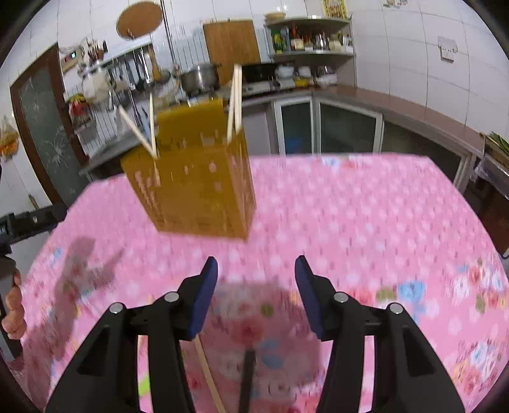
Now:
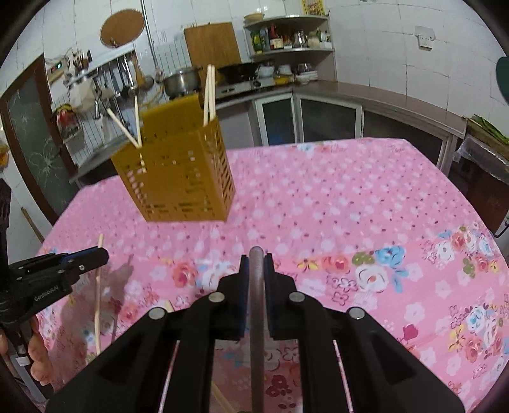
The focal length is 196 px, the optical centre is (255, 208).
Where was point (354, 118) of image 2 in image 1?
[374, 128]
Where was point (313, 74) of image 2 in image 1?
[333, 77]
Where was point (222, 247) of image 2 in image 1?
[242, 272]
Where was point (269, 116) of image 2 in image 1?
[288, 119]
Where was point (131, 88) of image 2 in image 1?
[147, 81]
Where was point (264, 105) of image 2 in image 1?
[283, 107]
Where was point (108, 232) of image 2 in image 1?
[116, 239]
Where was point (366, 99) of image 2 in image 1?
[387, 109]
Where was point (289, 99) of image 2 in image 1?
[308, 103]
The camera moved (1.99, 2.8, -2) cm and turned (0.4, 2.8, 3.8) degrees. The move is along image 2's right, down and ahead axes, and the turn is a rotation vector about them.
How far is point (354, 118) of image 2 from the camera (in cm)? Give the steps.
In image 1: (374, 128)
Lens distortion: too large to triangulate
Depth ≈ 88.0 cm
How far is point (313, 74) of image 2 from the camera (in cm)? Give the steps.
In image 1: (333, 77)
Lens distortion: too large to triangulate
Depth ≈ 139.2 cm
